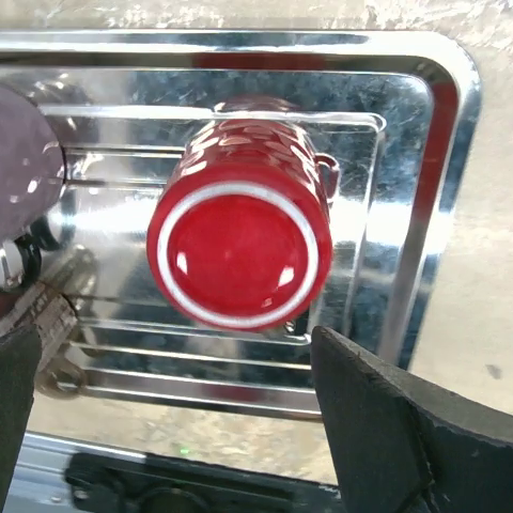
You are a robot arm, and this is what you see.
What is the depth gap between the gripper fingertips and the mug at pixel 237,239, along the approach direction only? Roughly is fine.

0.05 m

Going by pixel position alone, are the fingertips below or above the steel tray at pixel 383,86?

Below

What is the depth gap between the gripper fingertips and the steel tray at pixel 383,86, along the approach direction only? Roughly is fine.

0.14 m

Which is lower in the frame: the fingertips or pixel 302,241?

The fingertips

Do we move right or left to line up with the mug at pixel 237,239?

Right

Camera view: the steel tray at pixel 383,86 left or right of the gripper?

Right

